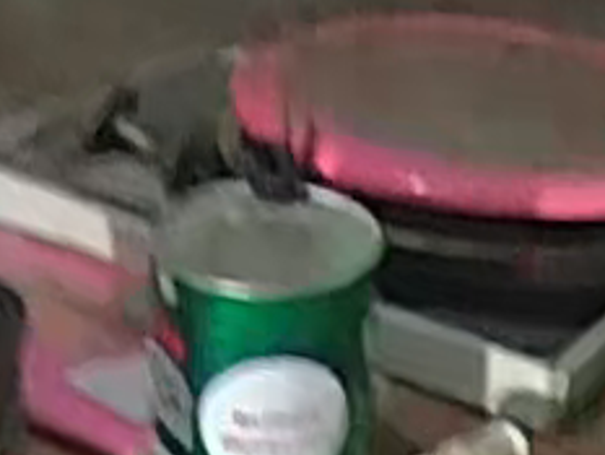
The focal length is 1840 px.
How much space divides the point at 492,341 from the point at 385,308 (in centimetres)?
5.7

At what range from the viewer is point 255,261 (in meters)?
0.806

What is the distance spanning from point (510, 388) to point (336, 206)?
163mm

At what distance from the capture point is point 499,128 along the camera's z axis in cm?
121.4

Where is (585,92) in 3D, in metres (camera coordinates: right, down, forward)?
(0.180, -0.086, 1.174)

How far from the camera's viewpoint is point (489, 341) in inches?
35.26

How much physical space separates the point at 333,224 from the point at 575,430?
194mm

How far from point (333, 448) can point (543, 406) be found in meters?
0.172

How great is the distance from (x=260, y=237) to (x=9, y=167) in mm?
286

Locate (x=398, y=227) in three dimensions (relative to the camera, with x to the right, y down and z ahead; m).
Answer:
(0.048, 0.000, 0.927)

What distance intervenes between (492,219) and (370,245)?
129 mm

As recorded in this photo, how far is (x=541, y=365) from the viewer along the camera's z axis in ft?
2.941

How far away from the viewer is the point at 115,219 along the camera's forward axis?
1.024 meters

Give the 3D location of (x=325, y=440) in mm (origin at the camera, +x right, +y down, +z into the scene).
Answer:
(10, 90, 774)

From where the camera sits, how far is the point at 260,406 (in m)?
0.763

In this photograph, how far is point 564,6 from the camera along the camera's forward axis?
1893mm

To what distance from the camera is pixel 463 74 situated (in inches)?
45.10

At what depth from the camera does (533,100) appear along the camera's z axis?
3.862 feet
